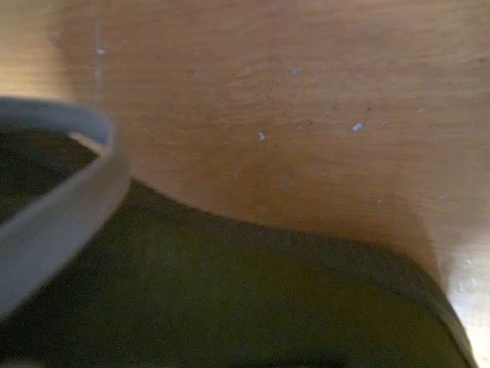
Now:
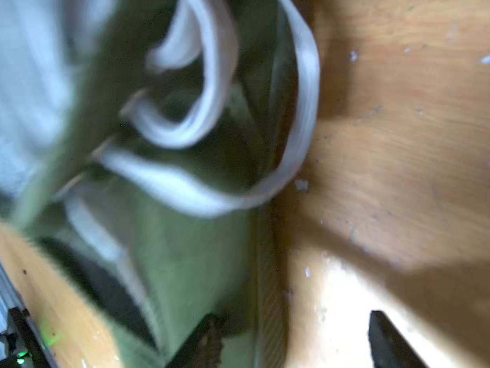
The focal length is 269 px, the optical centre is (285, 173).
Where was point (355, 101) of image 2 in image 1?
[269, 174]
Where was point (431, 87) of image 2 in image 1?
[320, 156]
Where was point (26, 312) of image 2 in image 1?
out of view
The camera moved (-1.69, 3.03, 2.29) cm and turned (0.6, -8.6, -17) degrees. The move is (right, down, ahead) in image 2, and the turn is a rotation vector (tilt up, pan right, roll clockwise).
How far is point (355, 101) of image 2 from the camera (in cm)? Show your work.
Same point in image 1: (269, 174)
Lens distortion: small
With the camera's turn undone = (269, 174) rotated by (-0.6, 8.6, 17) degrees = (309, 178)
Shift in y = 178 - 101 = 77 px
Pixels from centre = 178 - 173 = 5 px
Depth = (focal length * move down - pixels from centre * move ahead) / shift = (269 * 3.03 - 5 * 2.29) / 77 = (815.07 - 11.45) / 77 = 803.62 / 77 = 10.4 cm
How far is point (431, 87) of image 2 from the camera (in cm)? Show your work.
Same point in image 1: (320, 156)
Lens distortion: small, but non-square pixels can throw off triangulation
Estimated depth ≈ 9.6 cm
